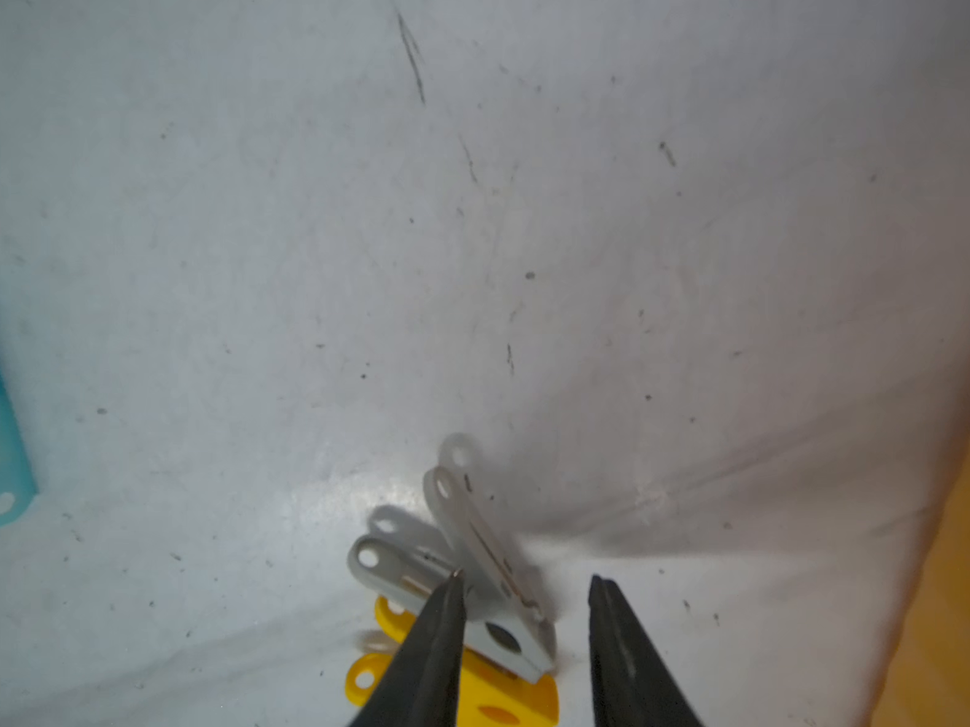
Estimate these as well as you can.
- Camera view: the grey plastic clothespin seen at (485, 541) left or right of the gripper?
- Going by the photo, left.
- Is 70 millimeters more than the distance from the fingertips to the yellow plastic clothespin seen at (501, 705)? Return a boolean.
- true
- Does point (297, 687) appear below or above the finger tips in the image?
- Point (297, 687) appears below the finger tips in the image.
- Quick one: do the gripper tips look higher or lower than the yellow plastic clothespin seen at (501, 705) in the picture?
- The gripper tips are higher in the picture.
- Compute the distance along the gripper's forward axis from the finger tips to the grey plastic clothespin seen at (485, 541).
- 0.011 meters more.
